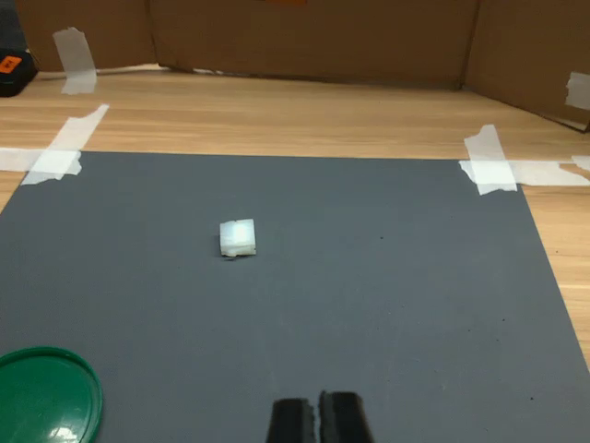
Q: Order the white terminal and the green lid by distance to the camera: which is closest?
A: green lid
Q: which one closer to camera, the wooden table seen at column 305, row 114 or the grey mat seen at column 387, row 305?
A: grey mat
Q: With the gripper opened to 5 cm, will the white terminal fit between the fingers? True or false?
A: True
